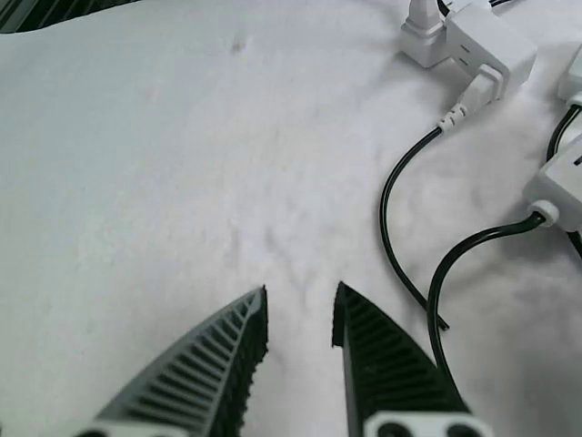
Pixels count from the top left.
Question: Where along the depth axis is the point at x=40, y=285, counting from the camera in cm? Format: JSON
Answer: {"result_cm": 26.1}

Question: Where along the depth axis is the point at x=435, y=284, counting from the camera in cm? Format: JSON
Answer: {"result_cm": 17.5}

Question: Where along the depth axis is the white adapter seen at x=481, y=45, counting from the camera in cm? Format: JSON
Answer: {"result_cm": 21.5}

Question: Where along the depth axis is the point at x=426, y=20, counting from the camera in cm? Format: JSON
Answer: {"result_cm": 24.1}

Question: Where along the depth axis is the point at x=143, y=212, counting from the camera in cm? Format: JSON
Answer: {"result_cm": 26.9}

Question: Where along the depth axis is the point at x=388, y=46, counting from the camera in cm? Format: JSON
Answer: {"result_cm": 28.5}

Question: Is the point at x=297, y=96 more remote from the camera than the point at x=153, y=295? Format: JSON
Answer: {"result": true}

